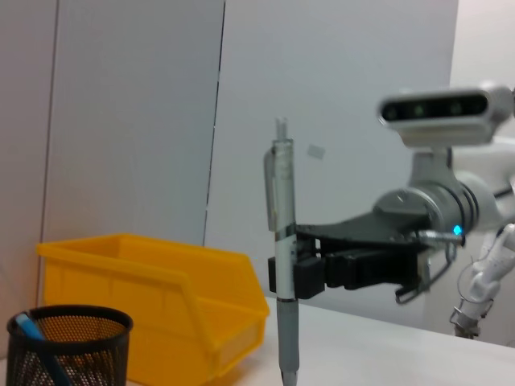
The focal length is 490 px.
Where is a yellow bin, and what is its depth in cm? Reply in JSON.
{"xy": [194, 301], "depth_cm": 44.5}
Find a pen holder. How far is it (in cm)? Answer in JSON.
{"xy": [83, 351], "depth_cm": 30.5}
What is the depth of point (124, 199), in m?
0.674
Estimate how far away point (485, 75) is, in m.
2.142
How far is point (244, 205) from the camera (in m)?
0.885
